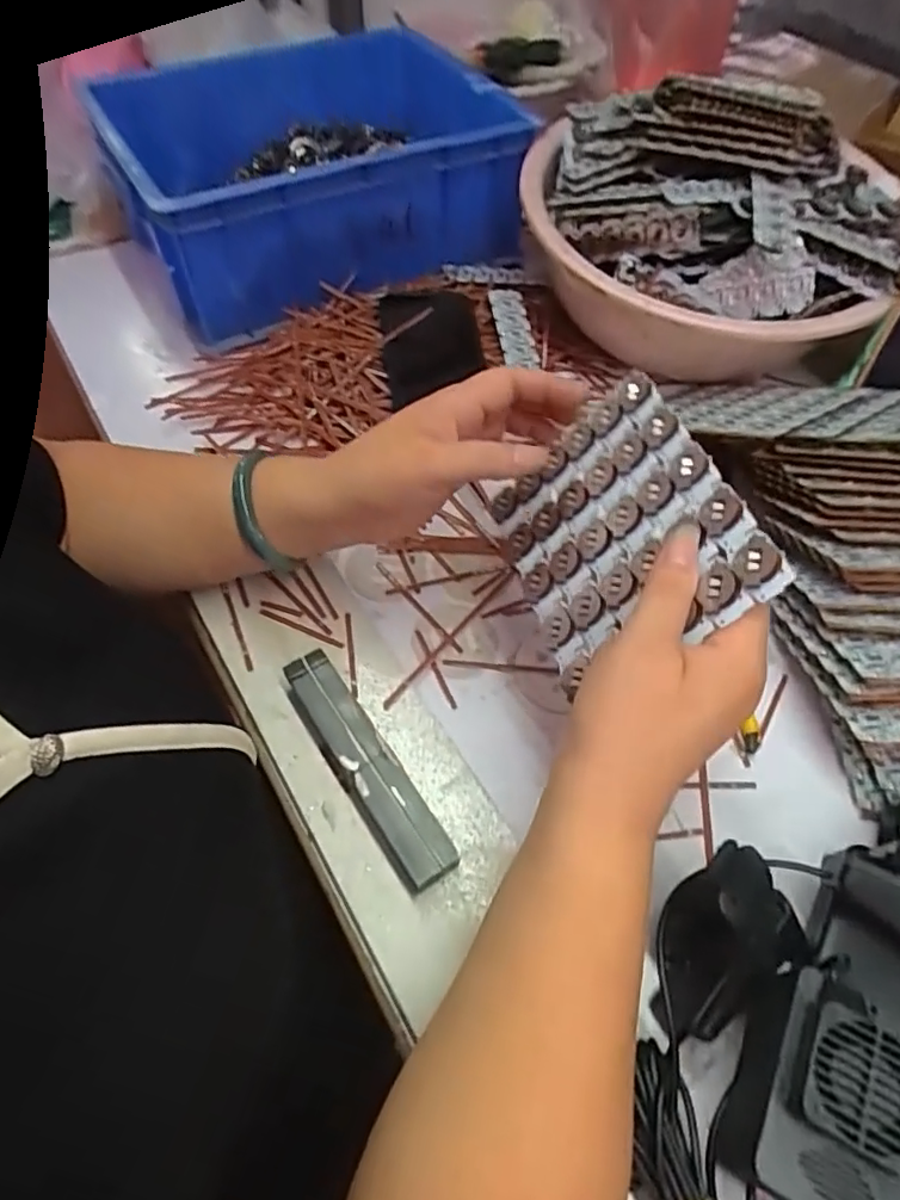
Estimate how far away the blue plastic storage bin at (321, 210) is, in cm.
63.1
